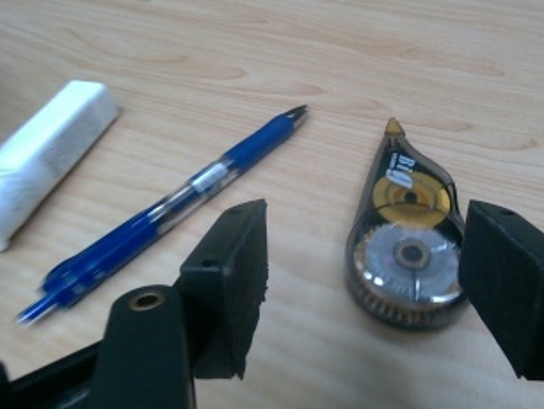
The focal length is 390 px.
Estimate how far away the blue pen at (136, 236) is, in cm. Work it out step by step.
Physical size ≈ 13.8 cm
Edges: (19, 316), (299, 125)
Apparent size = √((299 − 19)² + (316 − 125)²) = 339 px
Distance = focal length × physical size / apparent size = 390 × 13.8 / 339 = 15.9 cm
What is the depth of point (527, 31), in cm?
26.6
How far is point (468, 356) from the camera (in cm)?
13.1
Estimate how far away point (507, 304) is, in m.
0.079
